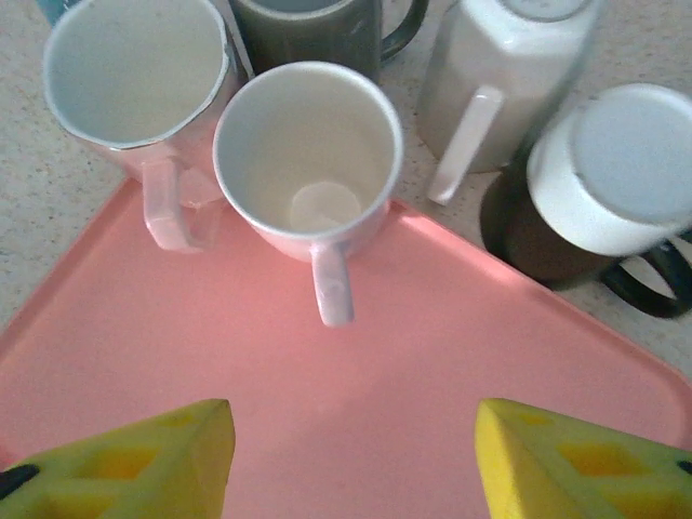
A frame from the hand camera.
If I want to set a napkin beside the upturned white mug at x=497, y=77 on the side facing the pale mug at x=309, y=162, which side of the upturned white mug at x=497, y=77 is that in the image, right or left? left
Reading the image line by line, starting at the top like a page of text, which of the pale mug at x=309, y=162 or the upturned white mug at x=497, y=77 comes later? the pale mug
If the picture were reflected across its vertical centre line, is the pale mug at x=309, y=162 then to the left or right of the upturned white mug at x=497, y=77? right
